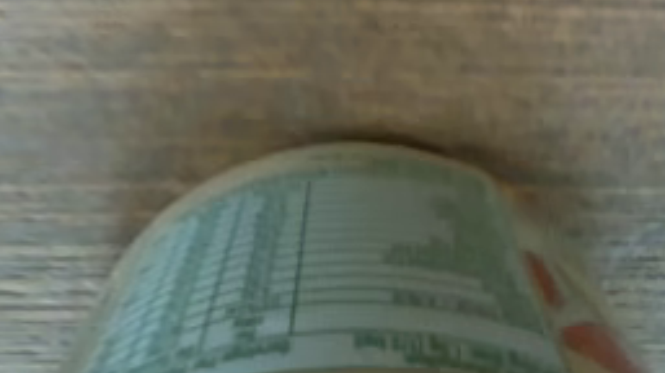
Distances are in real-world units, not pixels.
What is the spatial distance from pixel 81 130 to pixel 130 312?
0.030 m

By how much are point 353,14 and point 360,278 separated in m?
0.036

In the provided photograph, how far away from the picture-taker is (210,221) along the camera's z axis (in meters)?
0.093

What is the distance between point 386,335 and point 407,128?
3.9 centimetres

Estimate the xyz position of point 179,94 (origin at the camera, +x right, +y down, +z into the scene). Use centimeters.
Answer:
(-1.8, -1.1, 10.2)

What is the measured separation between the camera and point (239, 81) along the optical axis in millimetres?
101

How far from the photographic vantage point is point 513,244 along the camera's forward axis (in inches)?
3.48

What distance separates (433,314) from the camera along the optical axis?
72mm

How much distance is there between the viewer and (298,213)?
3.46 inches

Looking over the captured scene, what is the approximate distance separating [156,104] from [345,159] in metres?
0.024

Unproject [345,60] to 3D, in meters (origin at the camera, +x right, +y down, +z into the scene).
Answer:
(0.002, -0.015, 0.100)

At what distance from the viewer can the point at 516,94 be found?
0.101 meters

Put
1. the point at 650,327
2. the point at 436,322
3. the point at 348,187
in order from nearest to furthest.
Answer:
the point at 436,322 < the point at 348,187 < the point at 650,327

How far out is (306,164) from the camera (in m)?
0.098

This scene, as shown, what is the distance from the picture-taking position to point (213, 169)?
4.15 inches

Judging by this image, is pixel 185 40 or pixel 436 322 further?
pixel 185 40

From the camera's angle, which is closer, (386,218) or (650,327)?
(386,218)

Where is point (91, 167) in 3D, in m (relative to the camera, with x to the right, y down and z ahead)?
(-0.030, -0.003, 0.106)

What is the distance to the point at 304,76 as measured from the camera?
101mm

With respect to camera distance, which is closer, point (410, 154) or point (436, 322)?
point (436, 322)

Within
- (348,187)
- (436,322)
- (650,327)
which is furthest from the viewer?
(650,327)

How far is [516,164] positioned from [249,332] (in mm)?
47
